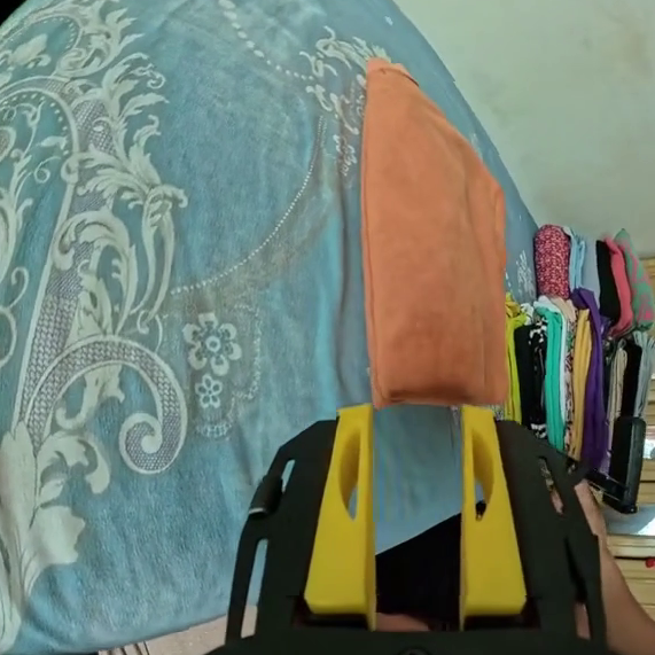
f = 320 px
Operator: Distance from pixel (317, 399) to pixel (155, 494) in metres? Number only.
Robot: 0.169
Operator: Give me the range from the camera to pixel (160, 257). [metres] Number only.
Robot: 0.241
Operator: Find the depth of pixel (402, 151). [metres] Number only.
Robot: 0.404
